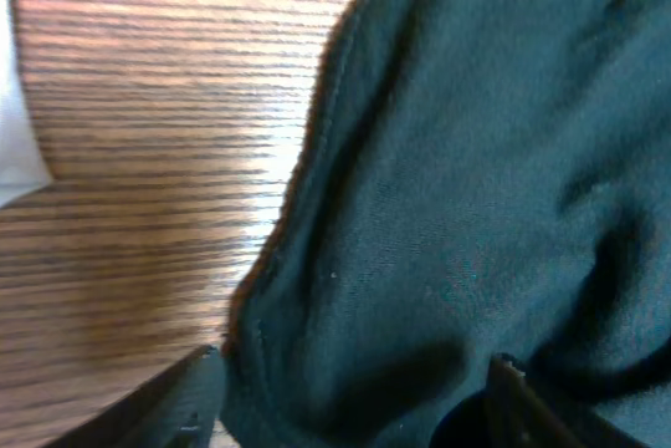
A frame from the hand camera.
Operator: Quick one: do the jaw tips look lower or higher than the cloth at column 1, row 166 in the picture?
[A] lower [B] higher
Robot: A
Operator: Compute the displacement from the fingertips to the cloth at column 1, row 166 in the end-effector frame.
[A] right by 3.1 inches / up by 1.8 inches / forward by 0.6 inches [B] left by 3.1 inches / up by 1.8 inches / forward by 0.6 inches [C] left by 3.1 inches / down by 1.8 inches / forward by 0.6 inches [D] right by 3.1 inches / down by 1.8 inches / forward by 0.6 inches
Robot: B
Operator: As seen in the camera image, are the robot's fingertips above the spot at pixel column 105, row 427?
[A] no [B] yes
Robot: B
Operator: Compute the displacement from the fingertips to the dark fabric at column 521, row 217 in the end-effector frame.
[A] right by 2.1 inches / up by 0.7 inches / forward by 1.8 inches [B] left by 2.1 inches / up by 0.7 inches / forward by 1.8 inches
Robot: A
